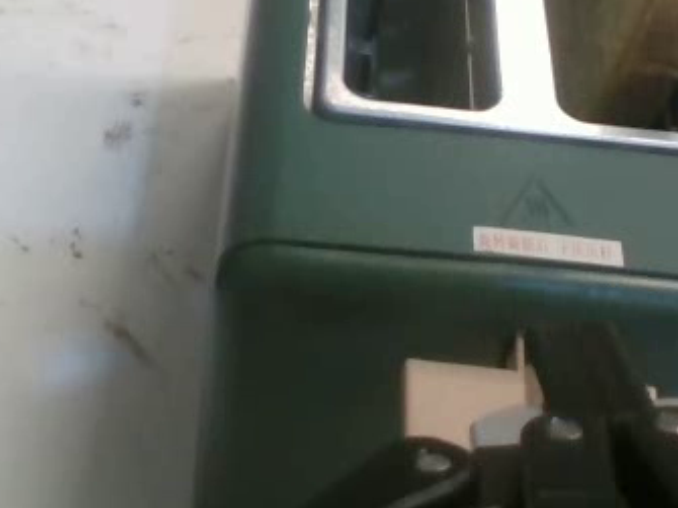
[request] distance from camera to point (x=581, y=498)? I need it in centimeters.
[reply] 12.2 cm
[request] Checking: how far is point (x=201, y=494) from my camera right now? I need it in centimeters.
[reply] 30.8 cm
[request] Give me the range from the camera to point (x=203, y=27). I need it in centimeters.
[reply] 49.9 cm
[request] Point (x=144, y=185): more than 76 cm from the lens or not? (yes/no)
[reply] no
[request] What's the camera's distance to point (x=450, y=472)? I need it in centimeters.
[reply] 13.5 cm
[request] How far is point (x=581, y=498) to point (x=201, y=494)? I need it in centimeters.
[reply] 19.8 cm
